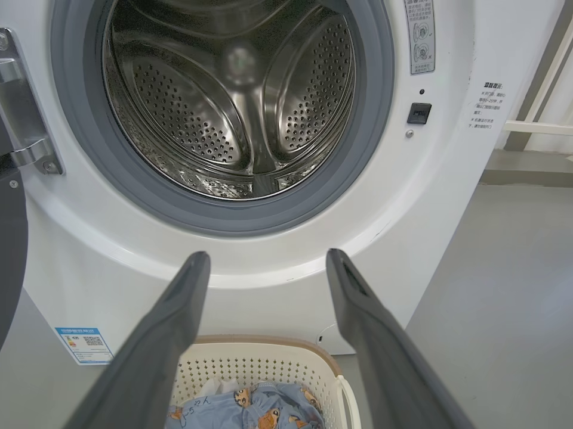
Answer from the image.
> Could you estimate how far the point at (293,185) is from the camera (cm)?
38.8 cm
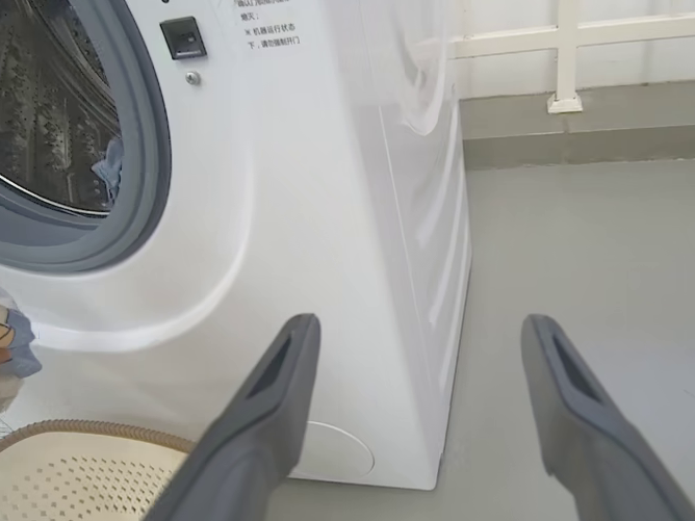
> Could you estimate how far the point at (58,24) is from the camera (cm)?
69.2 cm
